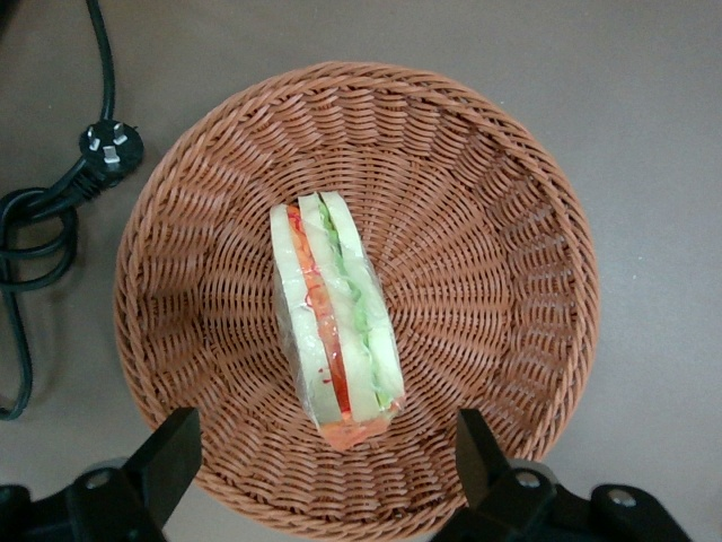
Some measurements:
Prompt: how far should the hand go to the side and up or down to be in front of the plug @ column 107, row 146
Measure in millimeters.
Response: 150 left, 115 up

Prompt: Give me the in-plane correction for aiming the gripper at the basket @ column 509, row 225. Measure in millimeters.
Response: 110 right, 65 up

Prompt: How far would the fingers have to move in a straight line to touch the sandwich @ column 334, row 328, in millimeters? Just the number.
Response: 64

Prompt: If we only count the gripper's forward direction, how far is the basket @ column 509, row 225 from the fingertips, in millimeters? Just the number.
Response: 139

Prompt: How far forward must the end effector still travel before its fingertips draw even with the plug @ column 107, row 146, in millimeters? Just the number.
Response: 134

